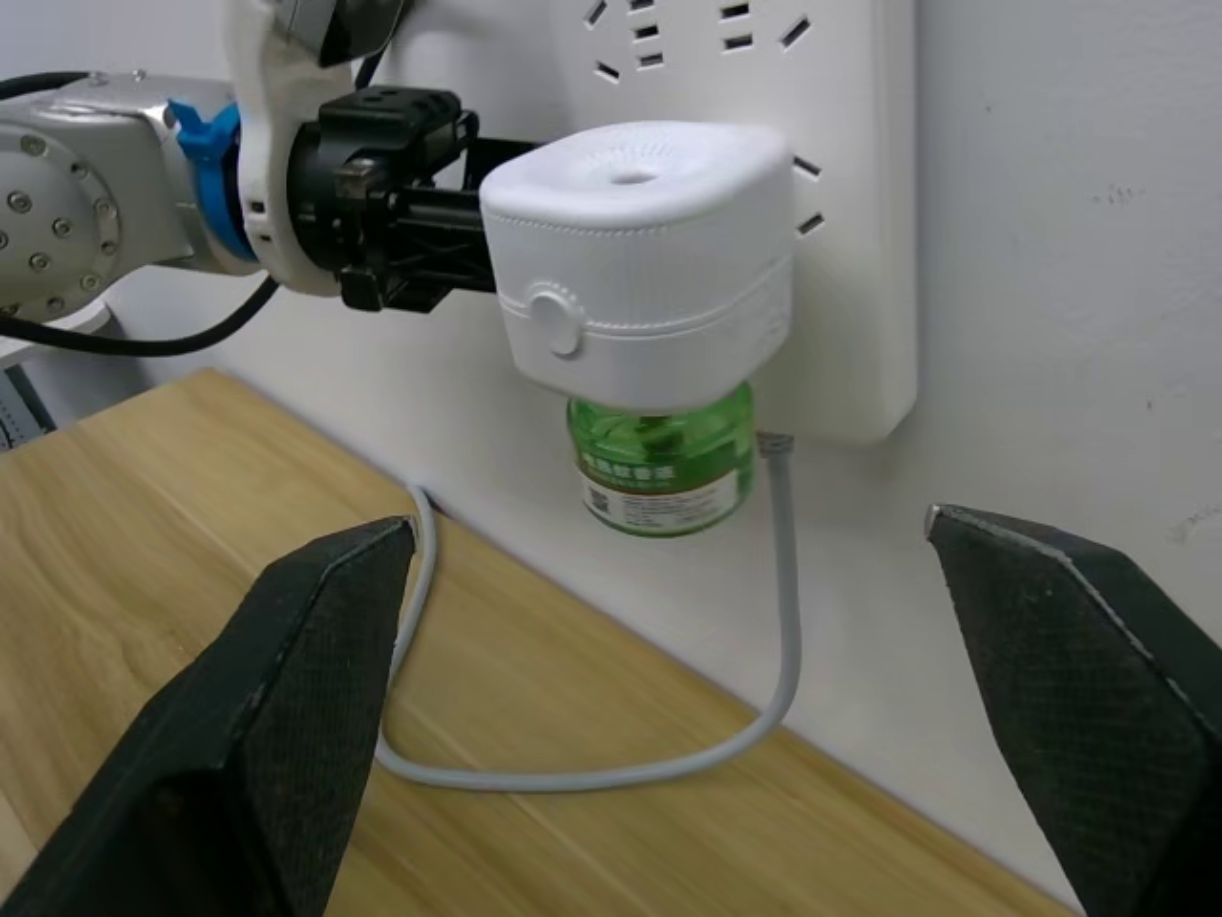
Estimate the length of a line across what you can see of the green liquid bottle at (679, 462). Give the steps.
Actual size ~ 4.5 cm
Edges: (580, 472), (755, 456)
Size in pixels = sqrt((755 - 580)**2 + (472 - 456)**2) = 176 px
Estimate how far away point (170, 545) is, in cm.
48.0
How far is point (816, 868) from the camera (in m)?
0.31
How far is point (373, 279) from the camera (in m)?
0.21
